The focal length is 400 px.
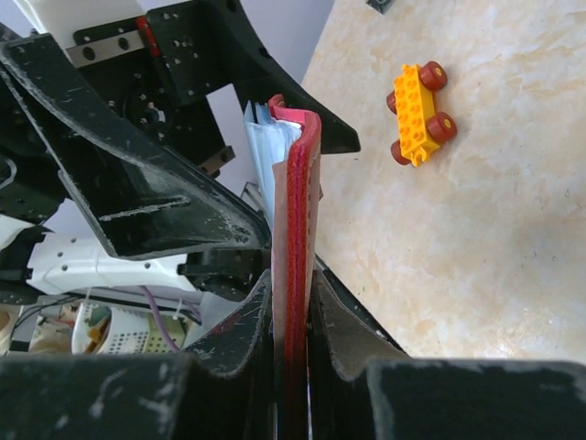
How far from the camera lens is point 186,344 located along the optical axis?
2.842 ft

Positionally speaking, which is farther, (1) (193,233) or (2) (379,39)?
(2) (379,39)

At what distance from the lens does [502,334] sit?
0.919 ft

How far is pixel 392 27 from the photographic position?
1.632ft

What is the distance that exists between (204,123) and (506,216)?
0.767 ft

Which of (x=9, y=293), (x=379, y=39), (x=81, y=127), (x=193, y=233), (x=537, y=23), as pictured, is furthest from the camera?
(x=379, y=39)

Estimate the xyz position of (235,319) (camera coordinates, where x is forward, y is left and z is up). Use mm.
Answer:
(96, 14, -24)

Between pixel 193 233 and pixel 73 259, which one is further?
pixel 73 259

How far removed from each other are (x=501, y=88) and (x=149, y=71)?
28.6 cm

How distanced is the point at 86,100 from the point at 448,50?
36.7cm

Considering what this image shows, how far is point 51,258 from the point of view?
0.453 meters

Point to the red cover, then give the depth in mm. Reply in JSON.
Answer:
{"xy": [299, 184], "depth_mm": 86}

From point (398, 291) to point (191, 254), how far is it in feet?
0.771

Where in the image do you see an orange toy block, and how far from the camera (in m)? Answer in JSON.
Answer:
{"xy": [417, 111], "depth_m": 0.376}

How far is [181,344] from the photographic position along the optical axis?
881 millimetres

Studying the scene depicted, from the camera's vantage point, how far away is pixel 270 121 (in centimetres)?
14.0

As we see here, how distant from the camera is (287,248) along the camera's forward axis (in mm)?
87

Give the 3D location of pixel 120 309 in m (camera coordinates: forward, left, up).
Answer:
(0.800, 0.345, -0.179)

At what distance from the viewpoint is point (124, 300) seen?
770mm
